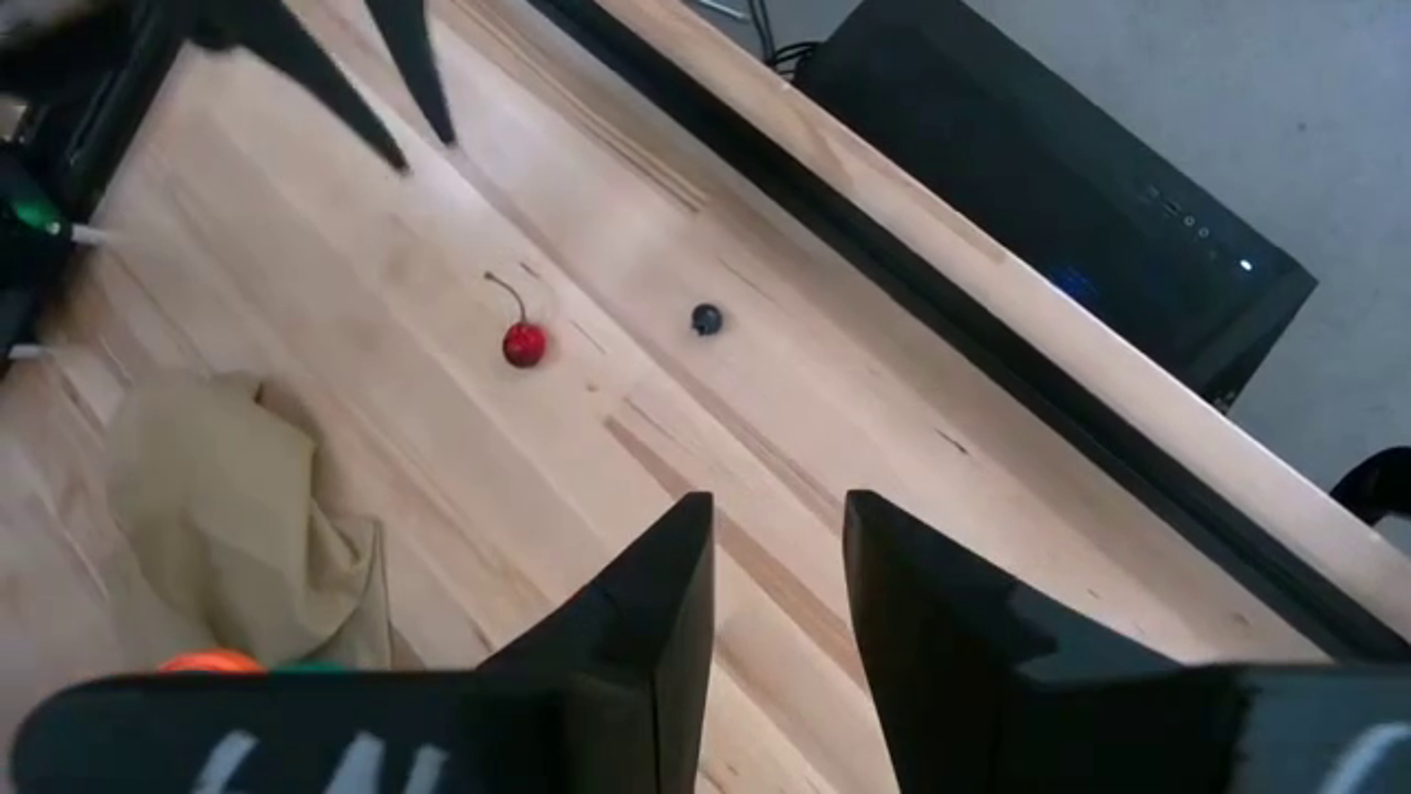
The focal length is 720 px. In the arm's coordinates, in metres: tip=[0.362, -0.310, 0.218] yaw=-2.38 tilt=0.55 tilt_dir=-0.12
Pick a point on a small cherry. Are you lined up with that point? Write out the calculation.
Small cherry: pixel (525, 340)
Where the gripper would land: (922, 467)
Offset right in the picture ≈ -0.197 m
Offset up in the picture ≈ 0.062 m
Picture right, in the arm's axes = (cos(yaw), sin(yaw)) = (cos(-2.38), sin(-2.38)) = (-0.724, -0.690)
Picture up, in the arm's axes = (-sin(yaw), cos(yaw)) = (0.690, -0.724)
Move = offset right · picture right + offset up · picture up = -0.197 · (-0.724, -0.690) + 0.062 · (0.690, -0.724) = (0.185, 0.091) m
New position = tip + move = (0.362, -0.310) + (0.185, 0.091) = (0.547, -0.219) m
Length of the move = √(0.185² + 0.091²) = 0.206 m
Lined up (within 0.02 m)? 0.206 ≥ 0.02, so no
